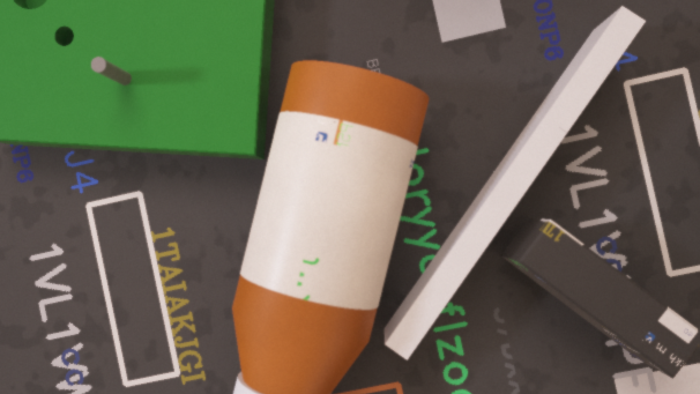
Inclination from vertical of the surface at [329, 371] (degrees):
41
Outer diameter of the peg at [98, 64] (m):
0.005
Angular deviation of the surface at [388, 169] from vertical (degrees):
46
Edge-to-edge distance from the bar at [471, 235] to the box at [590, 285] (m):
0.010
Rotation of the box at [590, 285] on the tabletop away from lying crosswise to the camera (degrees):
37
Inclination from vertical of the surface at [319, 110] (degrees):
69
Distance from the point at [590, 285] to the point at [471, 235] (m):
0.037
